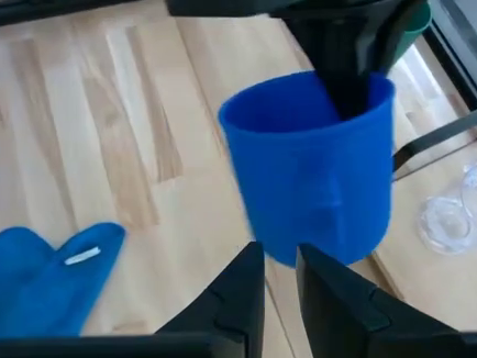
If the camera's view of one object were obstructed by the other after lining them up, which would be getting obstructed, the dark green cup or the blue mug?
Options: the dark green cup | the blue mug
Answer: the dark green cup
Suppose two grippers wait at opposite side edges of the image. Which one, right or left, has the longer reach to the dark green cup?
Options: left | right
Answer: left
A horizontal line sweeps down the photo from the top edge. Which of the blue mug or the dark green cup does it touch first?
Options: the blue mug | the dark green cup
Answer: the dark green cup
After a horizontal flip of the picture, would the blue mug sit further to the right or left than the dark green cup?
Options: right | left
Answer: right
If a cord tied at the lens exactly reached the dark green cup, would it be too short for the blue mug?
Options: no | yes
Answer: no
